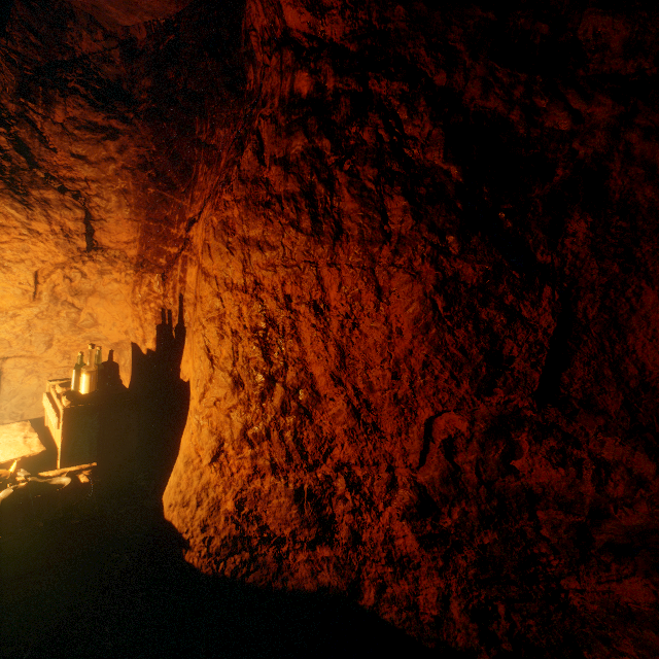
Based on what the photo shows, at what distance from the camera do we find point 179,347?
11.2 ft

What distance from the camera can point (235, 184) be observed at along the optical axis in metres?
2.27

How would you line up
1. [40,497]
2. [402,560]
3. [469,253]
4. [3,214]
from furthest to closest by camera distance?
[3,214] > [40,497] > [402,560] > [469,253]

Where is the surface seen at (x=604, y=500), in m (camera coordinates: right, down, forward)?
(1.12, 0.70, 1.34)

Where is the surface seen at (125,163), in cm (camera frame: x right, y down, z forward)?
(-215, -175, 346)

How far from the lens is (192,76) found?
9.70 feet

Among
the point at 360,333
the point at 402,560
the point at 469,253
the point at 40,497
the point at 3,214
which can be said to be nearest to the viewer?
the point at 469,253

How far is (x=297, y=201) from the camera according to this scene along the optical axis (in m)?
1.86

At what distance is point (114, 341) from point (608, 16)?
477 centimetres

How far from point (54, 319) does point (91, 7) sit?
124 inches

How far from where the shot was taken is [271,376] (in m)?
2.19

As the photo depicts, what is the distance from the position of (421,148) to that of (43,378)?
473 centimetres

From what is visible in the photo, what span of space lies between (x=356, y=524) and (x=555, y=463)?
120 centimetres

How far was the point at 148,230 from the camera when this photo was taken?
3.48m

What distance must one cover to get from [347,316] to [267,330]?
0.62 m

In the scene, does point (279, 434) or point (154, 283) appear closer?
point (279, 434)

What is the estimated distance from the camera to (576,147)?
1199mm

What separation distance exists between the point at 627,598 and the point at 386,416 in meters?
1.24

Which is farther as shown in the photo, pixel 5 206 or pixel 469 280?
pixel 5 206

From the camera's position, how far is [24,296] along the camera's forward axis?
11.1 feet

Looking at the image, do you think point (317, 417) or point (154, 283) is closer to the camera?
point (317, 417)

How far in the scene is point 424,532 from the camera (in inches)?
73.0

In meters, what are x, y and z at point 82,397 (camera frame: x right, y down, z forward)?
(-2.15, 0.60, 2.87)
